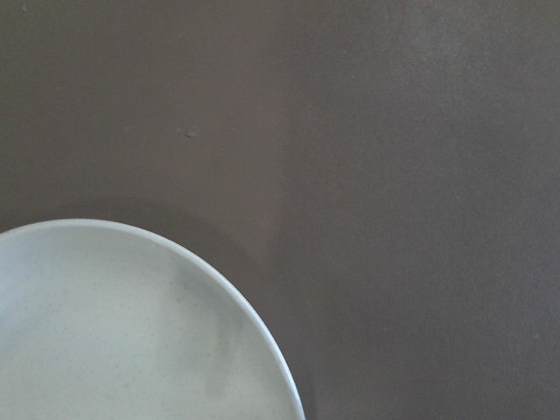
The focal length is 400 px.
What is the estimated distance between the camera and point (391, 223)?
0.589 feet

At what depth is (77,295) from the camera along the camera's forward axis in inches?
7.44

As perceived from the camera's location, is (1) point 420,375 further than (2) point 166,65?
No

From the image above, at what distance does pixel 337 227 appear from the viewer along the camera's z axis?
0.183 m

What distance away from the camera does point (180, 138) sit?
0.199 m

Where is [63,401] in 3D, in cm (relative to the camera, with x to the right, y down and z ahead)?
(-10.0, 8.9, 18.6)

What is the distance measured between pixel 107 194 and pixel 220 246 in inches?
2.51

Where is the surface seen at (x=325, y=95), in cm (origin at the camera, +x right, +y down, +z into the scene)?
(2.1, -5.3, 19.1)

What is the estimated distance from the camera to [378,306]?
0.176m

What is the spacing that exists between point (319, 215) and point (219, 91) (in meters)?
0.079

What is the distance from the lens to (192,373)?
0.178 meters

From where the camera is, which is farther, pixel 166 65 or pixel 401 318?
pixel 166 65

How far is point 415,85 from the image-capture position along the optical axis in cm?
18.6

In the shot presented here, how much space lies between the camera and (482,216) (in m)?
0.174

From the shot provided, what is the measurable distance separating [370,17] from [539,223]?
4.74 inches

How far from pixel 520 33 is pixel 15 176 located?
0.837ft

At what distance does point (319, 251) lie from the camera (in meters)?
0.182

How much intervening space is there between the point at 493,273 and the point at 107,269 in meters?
0.170

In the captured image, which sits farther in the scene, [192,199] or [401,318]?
[192,199]

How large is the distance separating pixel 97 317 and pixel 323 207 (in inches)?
4.58

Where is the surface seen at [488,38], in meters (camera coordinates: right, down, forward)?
(0.095, -0.078, 0.184)
